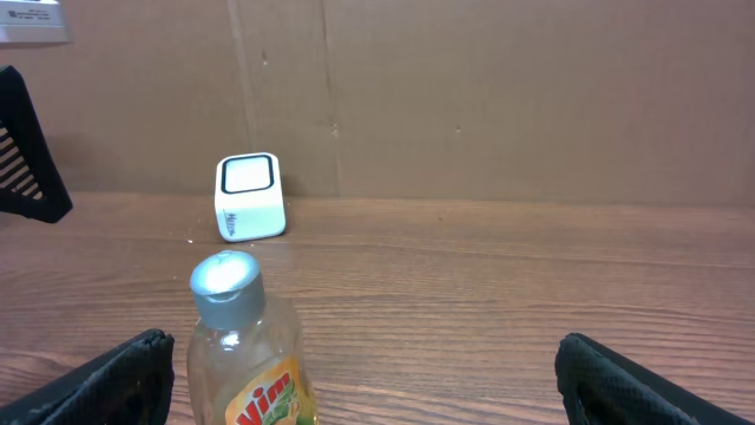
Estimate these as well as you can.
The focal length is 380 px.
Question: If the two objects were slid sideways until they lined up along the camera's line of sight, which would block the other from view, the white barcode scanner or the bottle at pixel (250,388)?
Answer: the bottle

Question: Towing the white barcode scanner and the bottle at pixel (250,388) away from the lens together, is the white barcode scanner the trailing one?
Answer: no

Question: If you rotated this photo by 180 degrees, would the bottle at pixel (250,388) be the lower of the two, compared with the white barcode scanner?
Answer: no

